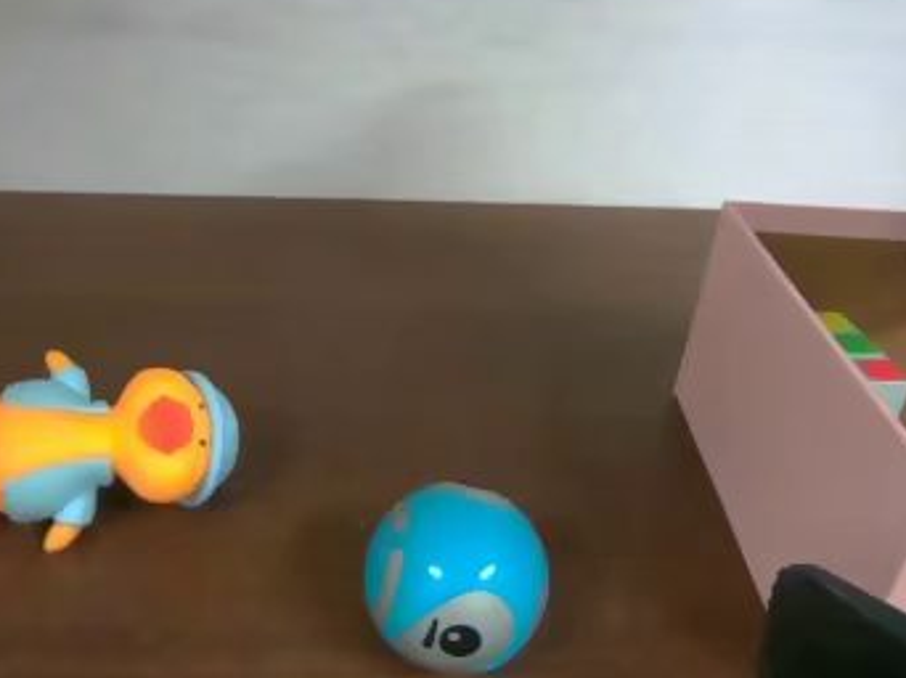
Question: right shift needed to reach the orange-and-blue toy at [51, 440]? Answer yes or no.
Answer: no

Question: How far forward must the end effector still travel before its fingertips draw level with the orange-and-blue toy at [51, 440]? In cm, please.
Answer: 19 centimeters

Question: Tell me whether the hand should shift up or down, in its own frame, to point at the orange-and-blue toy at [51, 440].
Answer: down

